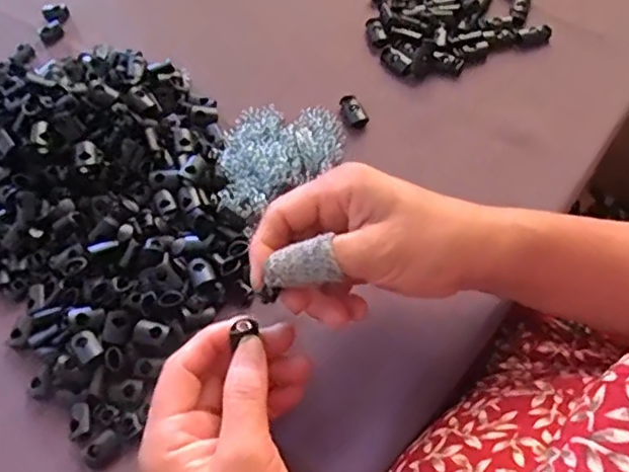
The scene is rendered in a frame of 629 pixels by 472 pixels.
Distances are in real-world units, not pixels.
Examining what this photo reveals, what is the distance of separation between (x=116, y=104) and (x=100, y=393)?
0.20 metres

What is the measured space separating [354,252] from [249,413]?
89 millimetres

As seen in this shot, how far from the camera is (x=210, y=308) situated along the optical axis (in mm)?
380

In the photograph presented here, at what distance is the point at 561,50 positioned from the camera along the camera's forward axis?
47.5 cm

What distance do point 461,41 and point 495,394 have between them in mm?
290

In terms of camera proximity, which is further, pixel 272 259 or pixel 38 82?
pixel 38 82

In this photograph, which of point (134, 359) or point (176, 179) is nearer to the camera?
point (134, 359)

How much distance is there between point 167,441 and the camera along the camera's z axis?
0.923 ft

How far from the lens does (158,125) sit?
452 millimetres

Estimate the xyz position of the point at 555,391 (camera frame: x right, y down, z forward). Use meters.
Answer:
(0.127, 0.082, 0.309)

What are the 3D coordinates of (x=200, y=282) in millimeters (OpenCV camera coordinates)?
(-71, 29, 380)

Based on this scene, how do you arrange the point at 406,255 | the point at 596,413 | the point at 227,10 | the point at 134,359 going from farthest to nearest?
the point at 227,10 → the point at 134,359 → the point at 406,255 → the point at 596,413

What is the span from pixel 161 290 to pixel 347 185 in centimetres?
14.5

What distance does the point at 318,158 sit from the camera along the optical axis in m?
0.43

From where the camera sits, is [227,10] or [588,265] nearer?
[588,265]

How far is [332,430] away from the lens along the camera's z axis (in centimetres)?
34.4

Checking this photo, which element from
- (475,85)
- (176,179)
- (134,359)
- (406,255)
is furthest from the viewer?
(475,85)

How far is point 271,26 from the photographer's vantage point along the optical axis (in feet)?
1.98

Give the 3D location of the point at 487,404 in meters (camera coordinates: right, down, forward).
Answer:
(0.092, 0.089, 0.314)

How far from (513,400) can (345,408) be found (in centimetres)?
9.7

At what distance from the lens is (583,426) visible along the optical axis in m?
0.21

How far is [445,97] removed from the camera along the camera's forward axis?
459mm

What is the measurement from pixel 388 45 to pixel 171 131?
0.607 ft
